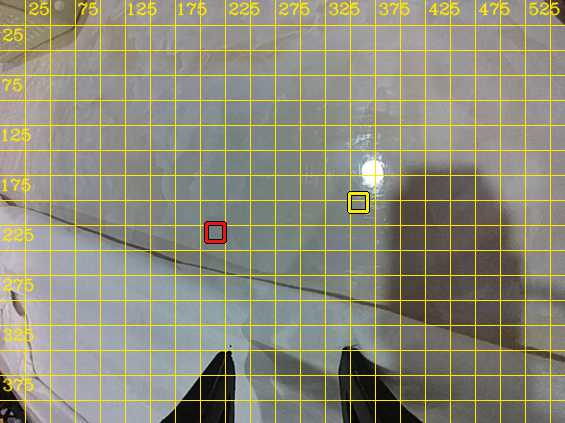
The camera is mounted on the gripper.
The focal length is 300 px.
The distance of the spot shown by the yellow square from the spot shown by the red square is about 5.7 cm.
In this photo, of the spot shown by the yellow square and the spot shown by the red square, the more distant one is the spot shown by the red square.
